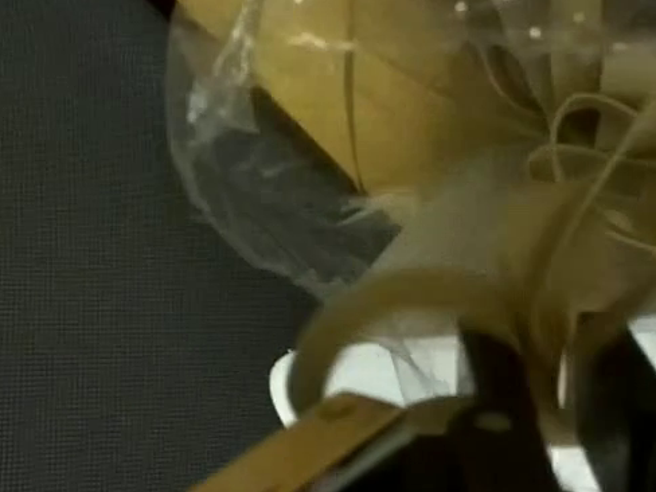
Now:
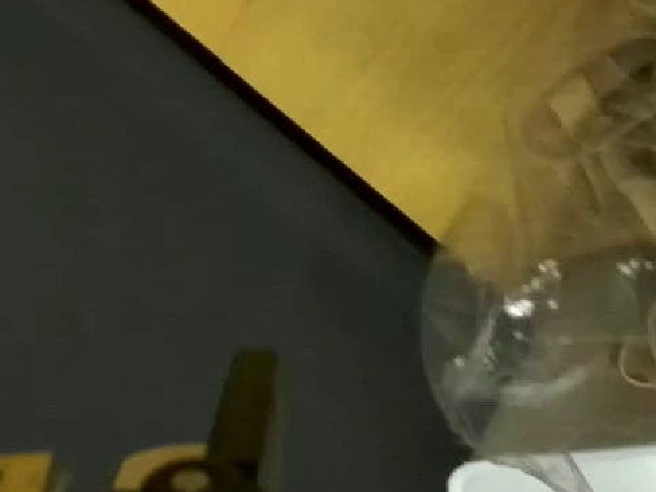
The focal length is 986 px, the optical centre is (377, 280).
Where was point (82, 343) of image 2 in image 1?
out of view
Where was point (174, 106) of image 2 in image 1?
out of view
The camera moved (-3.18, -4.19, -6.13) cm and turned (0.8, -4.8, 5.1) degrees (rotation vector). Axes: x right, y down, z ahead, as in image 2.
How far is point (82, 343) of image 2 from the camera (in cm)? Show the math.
In image 1: out of view, so can't triangulate
Estimated depth: about 48.1 cm
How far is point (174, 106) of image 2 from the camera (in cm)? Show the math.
In image 1: out of view, so can't triangulate
Estimated depth: about 56.5 cm
